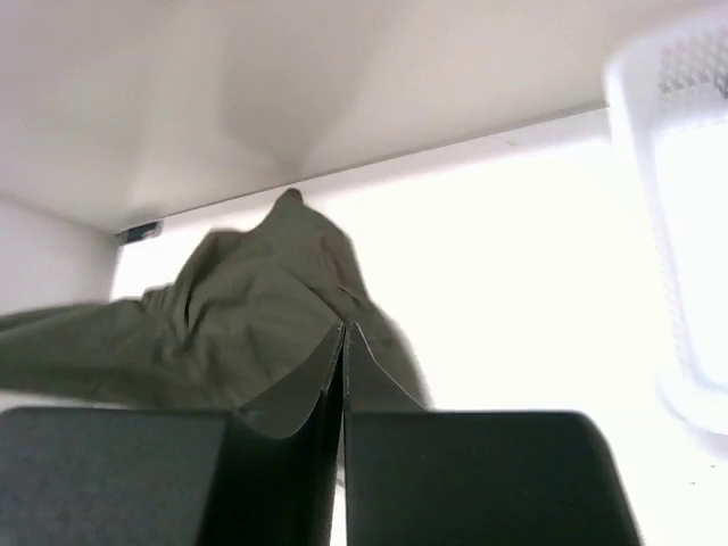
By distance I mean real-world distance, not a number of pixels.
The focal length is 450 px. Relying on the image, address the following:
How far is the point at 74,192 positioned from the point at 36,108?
0.841ft

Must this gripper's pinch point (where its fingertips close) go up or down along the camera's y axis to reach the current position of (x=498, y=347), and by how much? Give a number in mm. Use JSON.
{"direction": "down", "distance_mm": 61}

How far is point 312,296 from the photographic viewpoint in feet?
1.945

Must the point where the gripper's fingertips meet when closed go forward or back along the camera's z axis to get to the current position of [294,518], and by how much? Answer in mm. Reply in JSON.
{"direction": "back", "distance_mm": 89}

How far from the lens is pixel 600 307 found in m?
0.462

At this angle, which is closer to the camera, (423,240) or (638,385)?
(638,385)

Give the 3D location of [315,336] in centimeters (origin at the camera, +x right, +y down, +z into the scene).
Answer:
(-6.3, 7.3, 57.1)

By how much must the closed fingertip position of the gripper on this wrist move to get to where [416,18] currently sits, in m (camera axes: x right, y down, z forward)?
(0.054, -0.256, 0.259)

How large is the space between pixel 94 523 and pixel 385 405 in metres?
0.055

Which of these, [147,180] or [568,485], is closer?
[568,485]

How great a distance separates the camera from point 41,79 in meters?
0.506

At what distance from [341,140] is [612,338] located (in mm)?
405

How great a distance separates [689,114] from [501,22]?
0.755ft

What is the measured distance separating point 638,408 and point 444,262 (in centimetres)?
25.7

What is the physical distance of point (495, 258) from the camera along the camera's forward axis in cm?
52.9

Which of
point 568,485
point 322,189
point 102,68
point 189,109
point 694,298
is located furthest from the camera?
point 322,189

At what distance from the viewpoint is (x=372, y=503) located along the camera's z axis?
0.097 feet

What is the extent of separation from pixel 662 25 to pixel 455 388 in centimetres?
40.8

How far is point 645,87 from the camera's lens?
43.0cm

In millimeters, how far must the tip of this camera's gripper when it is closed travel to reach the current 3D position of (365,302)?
435

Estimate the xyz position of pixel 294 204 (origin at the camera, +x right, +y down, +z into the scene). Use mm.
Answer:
(-110, -116, 692)

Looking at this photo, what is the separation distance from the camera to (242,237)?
70.1 cm

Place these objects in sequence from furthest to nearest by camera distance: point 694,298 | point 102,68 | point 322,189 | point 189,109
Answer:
point 322,189 > point 189,109 > point 102,68 > point 694,298

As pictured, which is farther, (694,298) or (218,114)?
(218,114)

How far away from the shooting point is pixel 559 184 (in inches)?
20.29

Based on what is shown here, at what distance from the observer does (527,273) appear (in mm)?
507

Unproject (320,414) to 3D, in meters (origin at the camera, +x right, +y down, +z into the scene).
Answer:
(-0.007, 0.022, 0.074)
